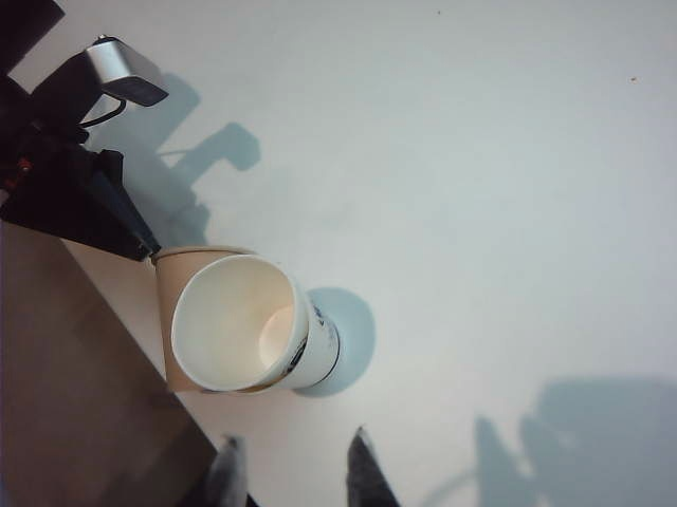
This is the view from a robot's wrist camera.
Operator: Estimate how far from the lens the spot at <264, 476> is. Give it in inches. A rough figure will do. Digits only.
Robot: 13
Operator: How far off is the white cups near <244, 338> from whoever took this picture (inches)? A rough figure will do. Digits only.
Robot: 14
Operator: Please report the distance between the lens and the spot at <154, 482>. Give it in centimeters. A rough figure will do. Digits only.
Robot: 115
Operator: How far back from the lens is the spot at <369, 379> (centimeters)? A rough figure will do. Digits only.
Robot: 33
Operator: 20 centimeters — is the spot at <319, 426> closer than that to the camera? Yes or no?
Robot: No
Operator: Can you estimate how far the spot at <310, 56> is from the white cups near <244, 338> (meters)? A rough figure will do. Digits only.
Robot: 0.27
